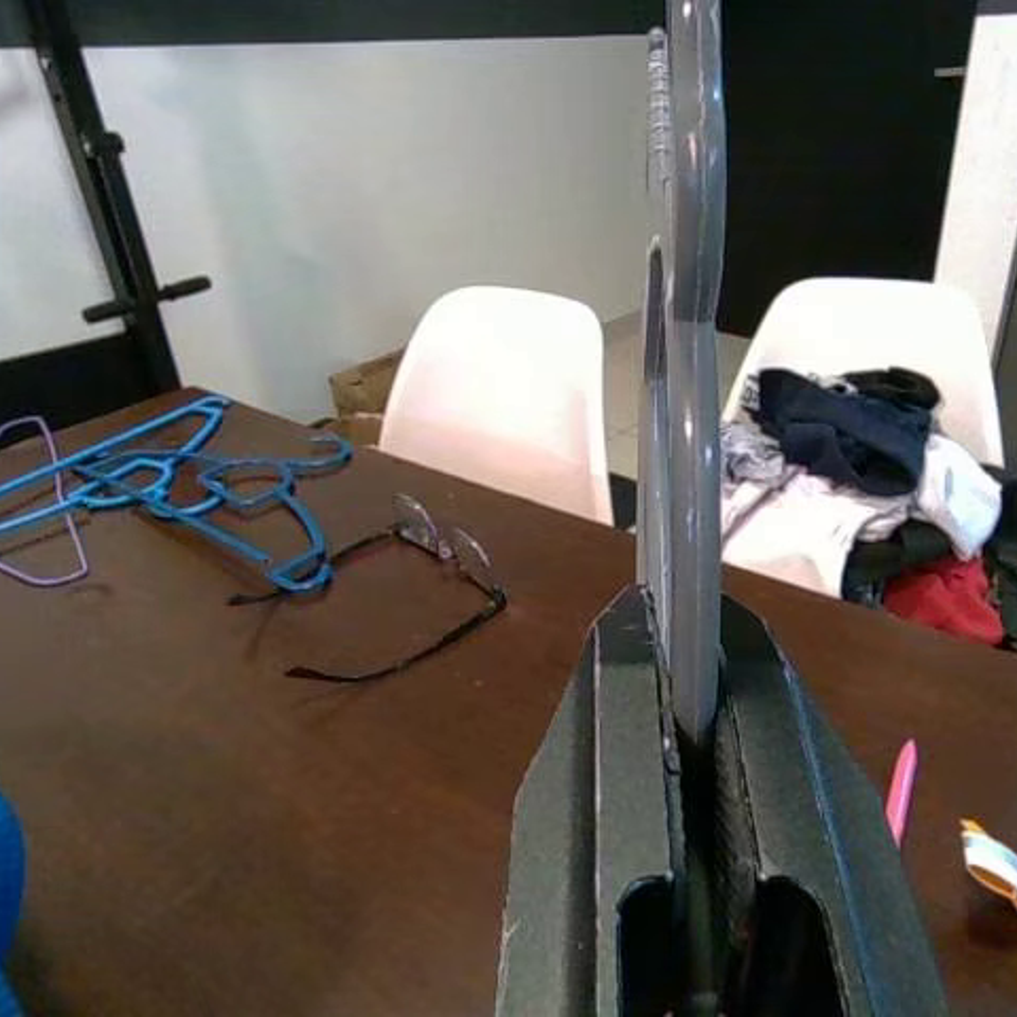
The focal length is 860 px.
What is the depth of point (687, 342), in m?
0.079
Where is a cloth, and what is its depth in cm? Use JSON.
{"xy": [857, 439], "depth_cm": 88.0}
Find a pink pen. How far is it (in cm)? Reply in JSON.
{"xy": [903, 774], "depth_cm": 41.5}
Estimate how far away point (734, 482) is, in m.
0.939
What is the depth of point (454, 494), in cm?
70.9
